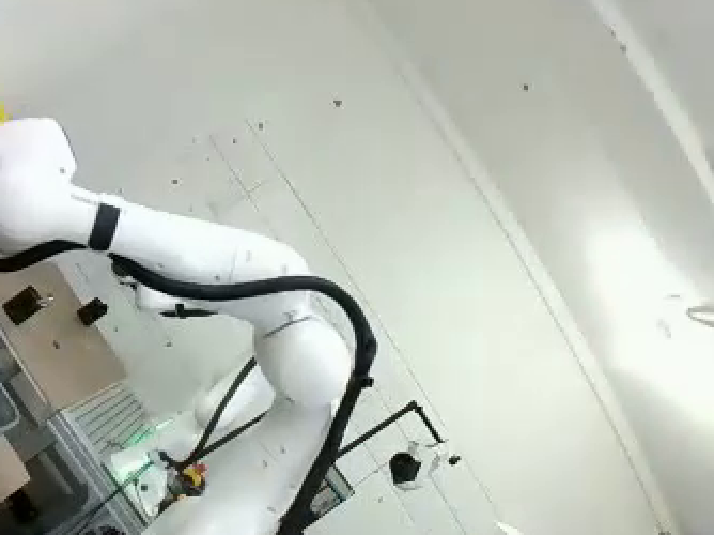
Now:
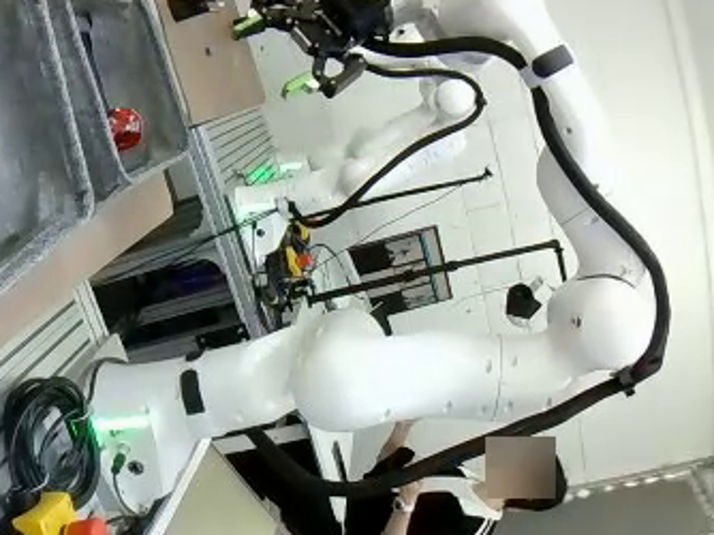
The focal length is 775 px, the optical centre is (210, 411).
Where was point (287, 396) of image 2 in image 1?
out of view
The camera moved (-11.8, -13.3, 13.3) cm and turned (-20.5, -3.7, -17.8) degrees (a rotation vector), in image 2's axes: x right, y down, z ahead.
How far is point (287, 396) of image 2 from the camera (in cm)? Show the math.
In image 1: out of view, so can't triangulate
Estimated depth ≈ 95.4 cm
